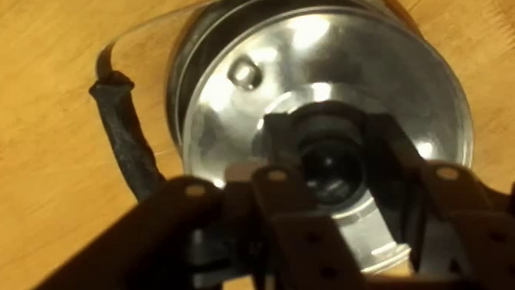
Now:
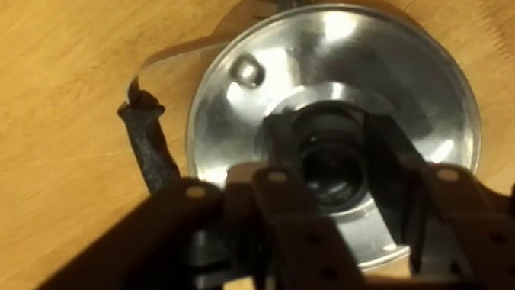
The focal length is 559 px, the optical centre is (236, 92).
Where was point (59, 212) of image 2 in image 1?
[68, 223]
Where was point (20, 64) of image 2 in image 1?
[33, 69]
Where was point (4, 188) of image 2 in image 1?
[14, 197]
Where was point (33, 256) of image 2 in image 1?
[41, 270]
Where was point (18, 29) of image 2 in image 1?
[32, 33]
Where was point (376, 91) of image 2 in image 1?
moved
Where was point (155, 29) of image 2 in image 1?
[163, 31]
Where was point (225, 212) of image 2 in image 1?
on the gripper
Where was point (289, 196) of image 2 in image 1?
on the gripper
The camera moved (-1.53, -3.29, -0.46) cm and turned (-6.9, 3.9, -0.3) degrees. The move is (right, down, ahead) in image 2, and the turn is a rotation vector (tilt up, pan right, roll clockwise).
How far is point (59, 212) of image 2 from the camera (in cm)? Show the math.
Match in image 1: (68, 223)
Lens distortion: small
With the camera's turn undone = (68, 223) rotated by (6.9, -3.9, 0.3) degrees = (29, 155)
Disparity in y = 155 - 212 = -57 px
Pixels from centre = 155 - 92 = 63 px
Depth = (focal length · move down - pixels from centre · move ahead) / disparity = (559 · (-3.29) - 63 · (-0.46)) / (-57) = (-1839.11 - (-28.98)) / (-57) = -1810.13 / (-57) = 31.8 cm
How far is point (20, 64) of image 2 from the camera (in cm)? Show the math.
Match in image 1: (33, 69)
Lens distortion: small
With the camera's turn undone = (33, 69) rotated by (6.9, -3.9, 0.3) degrees = (-14, -2)
Disparity in y = -2 - 64 = -66 px
Pixels from centre = -2 - 92 = -94 px
Depth = (focal length · move down - pixels from centre · move ahead) / disparity = (559 · (-3.29) - (-94) · (-0.46)) / (-66) = (-1839.11 - 43.24) / (-66) = -1882.35 / (-66) = 28.5 cm
